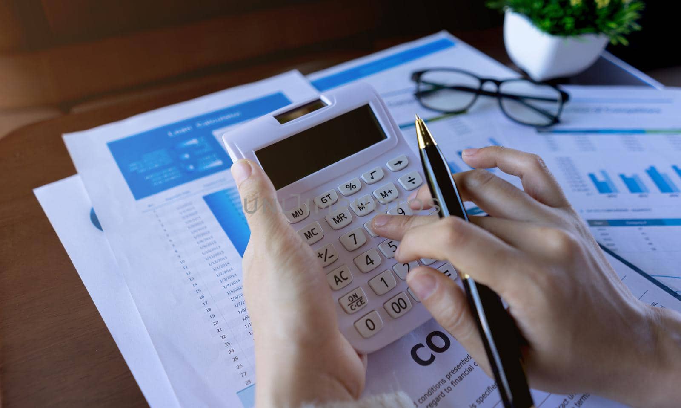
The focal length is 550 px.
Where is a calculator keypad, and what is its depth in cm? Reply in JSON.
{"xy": [364, 244], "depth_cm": 32.4}
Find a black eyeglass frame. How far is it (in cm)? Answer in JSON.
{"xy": [493, 95], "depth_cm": 47.3}
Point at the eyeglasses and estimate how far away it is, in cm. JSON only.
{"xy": [507, 94], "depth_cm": 47.5}
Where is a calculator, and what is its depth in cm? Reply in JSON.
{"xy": [343, 201], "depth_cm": 33.6}
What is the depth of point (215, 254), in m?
0.348
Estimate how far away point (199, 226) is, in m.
0.364
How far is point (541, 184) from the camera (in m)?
0.318
